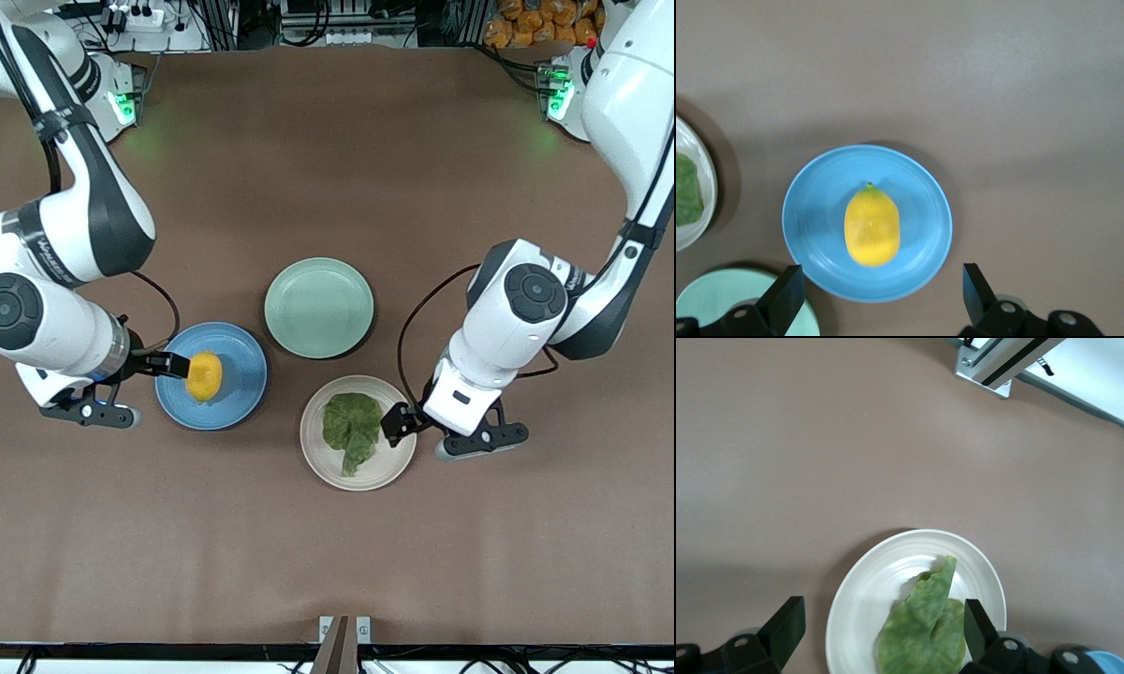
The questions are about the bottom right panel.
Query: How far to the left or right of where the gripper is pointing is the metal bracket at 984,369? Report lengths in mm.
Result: 106 mm to the right.
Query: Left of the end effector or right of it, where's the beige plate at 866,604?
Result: Left.
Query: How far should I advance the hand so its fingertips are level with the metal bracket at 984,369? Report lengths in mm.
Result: 171 mm.
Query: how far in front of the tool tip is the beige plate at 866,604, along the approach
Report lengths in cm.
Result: 10.4 cm.
